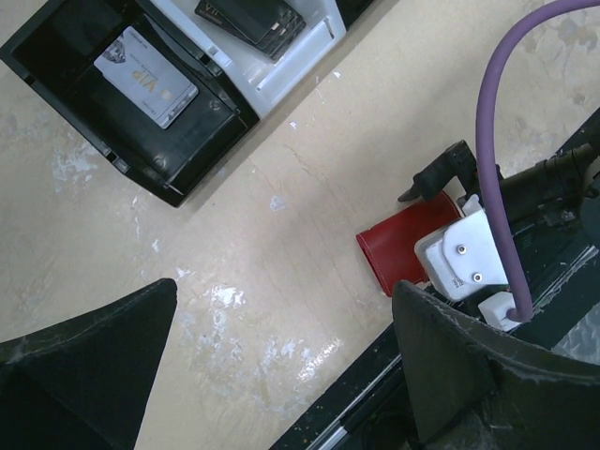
Say the silver card at 145,64 is blown leftward. Does it drift toward the middle or the edge of the image?
Options: the edge | the middle
Answer: the edge
In standard pixel coordinates, does the dark block at 251,19 have a smaller x-coordinate than the silver card at 145,64?
Options: no | yes
Answer: no
